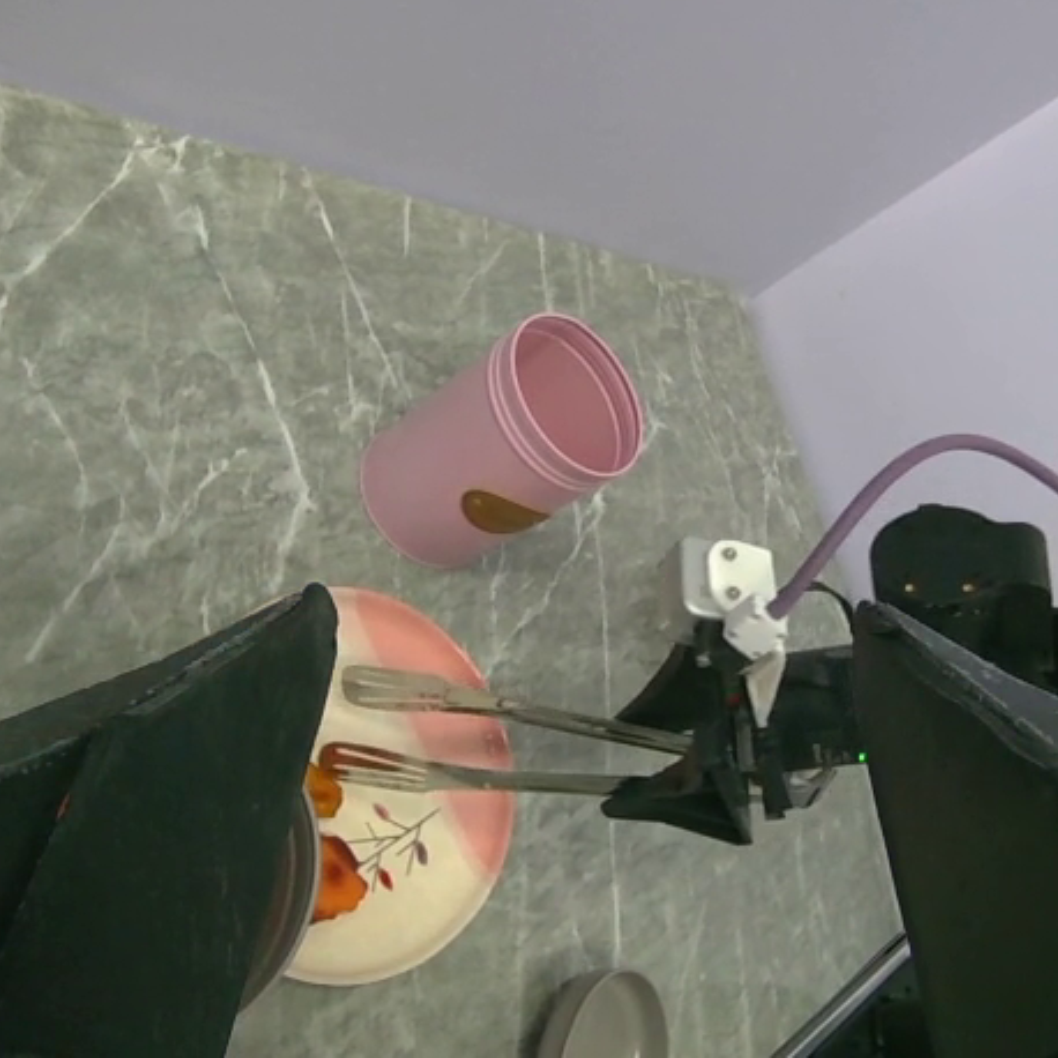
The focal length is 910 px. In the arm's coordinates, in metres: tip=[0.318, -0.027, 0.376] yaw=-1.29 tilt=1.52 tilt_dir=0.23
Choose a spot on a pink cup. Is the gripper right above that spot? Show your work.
Pink cup: pixel (500, 440)
Where the gripper would land: (10, 919)
Offset right in the picture ~ 0.124 m
Offset up in the picture ~ 0.249 m
Picture right, in the arm's axes = (cos(yaw), sin(yaw)) = (cos(-1.29), sin(-1.29)) = (0.277, -0.961)
Picture up, in the arm's axes = (-sin(yaw), cos(yaw)) = (0.961, 0.277)
Move = offset right * picture right + offset up * picture up = 0.124 * (0.277, -0.961) + 0.249 * (0.961, 0.277) = (0.274, -0.050) m
New position = tip + move = (0.318, -0.027) + (0.274, -0.050) = (0.592, -0.077) m
Distance to move = sqrt(0.274**2 + (-0.050)**2) = 0.279 m
Lined up (within 0.02 m)? 0.279 >= 0.02, so no
